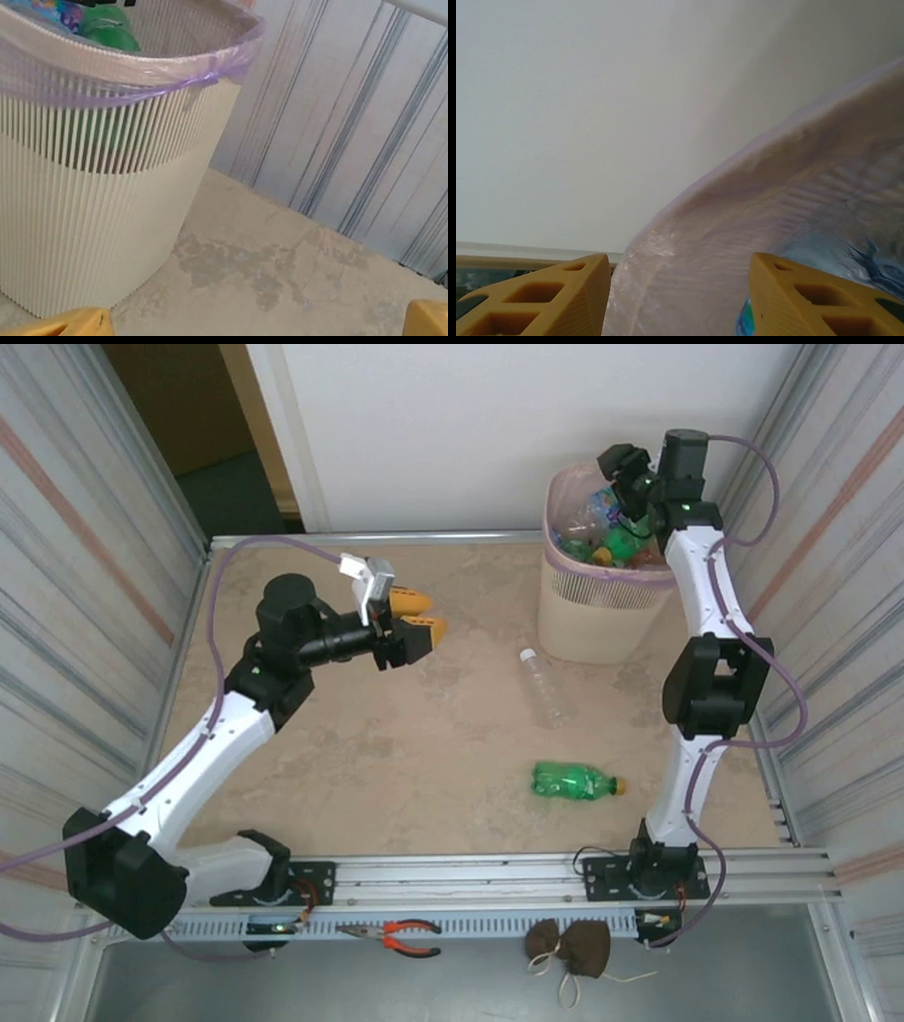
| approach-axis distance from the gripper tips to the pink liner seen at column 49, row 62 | 231mm. |
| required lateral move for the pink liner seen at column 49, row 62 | Left. |
